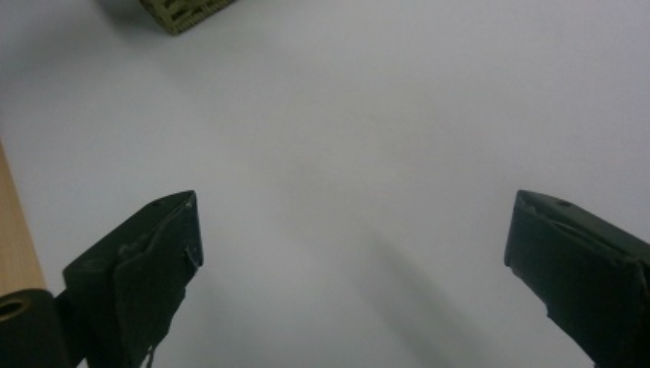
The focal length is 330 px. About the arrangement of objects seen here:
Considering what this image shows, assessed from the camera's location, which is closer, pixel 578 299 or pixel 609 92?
pixel 578 299

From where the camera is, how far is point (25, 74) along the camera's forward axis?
0.872ft

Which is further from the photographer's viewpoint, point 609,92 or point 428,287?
point 609,92

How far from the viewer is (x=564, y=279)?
0.072 meters

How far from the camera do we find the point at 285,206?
17.9 centimetres

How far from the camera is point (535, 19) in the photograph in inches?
8.77

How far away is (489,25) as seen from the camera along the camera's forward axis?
226 millimetres

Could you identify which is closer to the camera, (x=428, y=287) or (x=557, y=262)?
(x=557, y=262)

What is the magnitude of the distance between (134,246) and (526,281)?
9.2 cm

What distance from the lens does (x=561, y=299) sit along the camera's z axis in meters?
0.073

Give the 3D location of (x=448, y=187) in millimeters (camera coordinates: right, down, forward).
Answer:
(64, 2, 171)

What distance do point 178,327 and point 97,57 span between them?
0.228 metres

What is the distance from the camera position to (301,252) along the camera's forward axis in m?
0.166

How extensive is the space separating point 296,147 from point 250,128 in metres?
0.035

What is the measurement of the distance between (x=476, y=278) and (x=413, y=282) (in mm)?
27

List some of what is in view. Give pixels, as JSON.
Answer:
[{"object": "basket", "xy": [184, 14]}]

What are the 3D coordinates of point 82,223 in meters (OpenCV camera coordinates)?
(-0.142, 0.023, 0.193)

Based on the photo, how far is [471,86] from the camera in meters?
0.202
